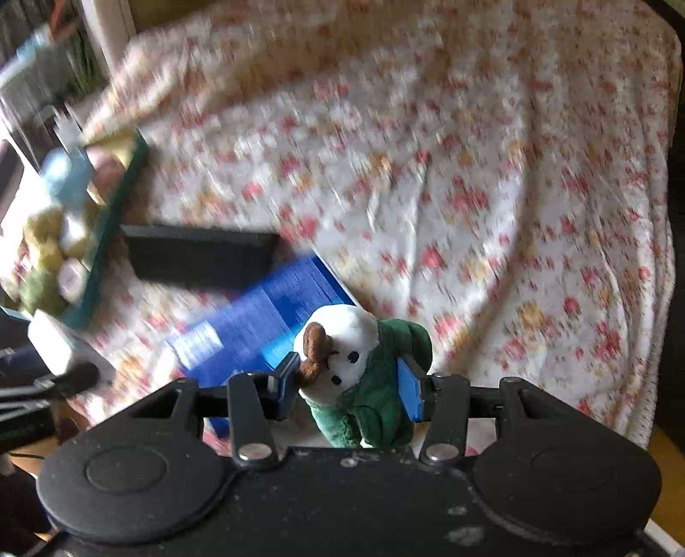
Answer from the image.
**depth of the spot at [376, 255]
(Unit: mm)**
Seen from the camera, the spot at [376, 255] lies at a depth of 316 mm.

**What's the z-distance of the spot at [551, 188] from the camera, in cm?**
The range from the camera to the spot at [551, 188] is 35.3 cm.

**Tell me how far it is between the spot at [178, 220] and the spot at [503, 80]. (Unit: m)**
Going straight from the spot at [178, 220] to the spot at [503, 80] covers 0.568 m.

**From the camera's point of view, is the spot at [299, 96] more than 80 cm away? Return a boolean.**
false

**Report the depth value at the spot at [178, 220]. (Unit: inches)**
Looking through the camera, the spot at [178, 220] is about 13.5 in away.

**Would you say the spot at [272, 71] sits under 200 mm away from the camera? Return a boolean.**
false

